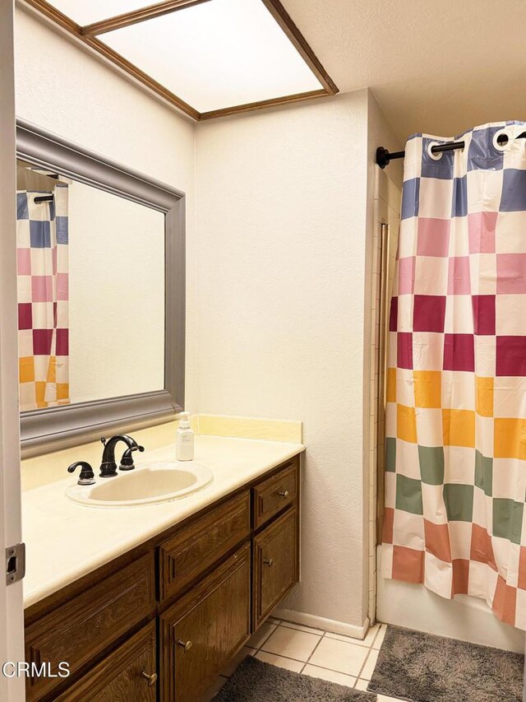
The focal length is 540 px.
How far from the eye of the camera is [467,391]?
7.54 ft

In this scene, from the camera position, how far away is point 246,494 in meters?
1.90

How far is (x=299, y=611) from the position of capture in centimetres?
244

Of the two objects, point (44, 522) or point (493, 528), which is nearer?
point (44, 522)

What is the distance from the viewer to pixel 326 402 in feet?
7.74

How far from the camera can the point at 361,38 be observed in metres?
1.84

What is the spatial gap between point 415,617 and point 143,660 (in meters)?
1.46

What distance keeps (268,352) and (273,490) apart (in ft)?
2.10

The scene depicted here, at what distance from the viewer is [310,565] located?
2418 millimetres

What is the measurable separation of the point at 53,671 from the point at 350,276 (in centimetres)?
174

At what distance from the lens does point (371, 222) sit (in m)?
2.35

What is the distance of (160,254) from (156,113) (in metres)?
0.59

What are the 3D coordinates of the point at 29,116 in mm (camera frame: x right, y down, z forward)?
(-723, -726, 1669)

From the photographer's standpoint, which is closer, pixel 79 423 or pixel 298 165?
pixel 79 423

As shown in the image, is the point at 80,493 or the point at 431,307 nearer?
the point at 80,493

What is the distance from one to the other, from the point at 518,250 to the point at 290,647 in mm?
1866

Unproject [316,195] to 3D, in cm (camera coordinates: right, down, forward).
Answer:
(23, -68, 235)

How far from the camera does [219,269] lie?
2.54 metres

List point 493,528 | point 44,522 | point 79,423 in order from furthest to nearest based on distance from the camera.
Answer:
point 493,528 > point 79,423 > point 44,522

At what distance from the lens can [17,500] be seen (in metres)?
0.87

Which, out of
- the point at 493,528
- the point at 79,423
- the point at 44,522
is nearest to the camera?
the point at 44,522

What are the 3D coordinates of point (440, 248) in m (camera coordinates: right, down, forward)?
(0.77, -0.44, 2.33)

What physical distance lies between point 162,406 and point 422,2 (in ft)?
5.65
